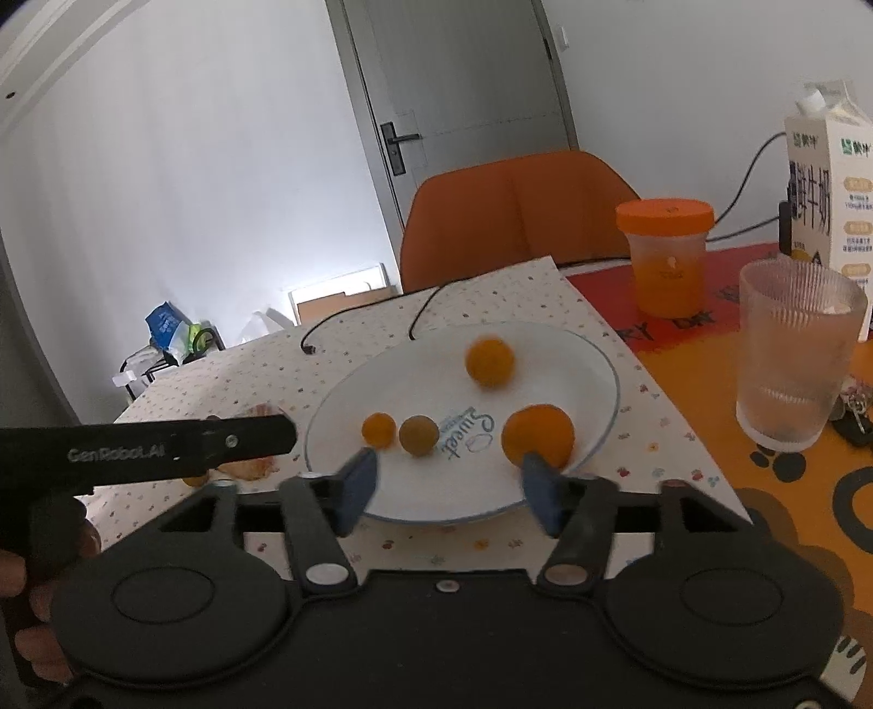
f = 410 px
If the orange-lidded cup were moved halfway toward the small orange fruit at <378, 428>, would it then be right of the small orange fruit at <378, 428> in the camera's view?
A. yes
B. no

A

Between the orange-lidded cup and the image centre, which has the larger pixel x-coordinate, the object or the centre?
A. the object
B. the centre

A

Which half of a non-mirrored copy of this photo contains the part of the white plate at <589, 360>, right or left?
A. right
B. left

A

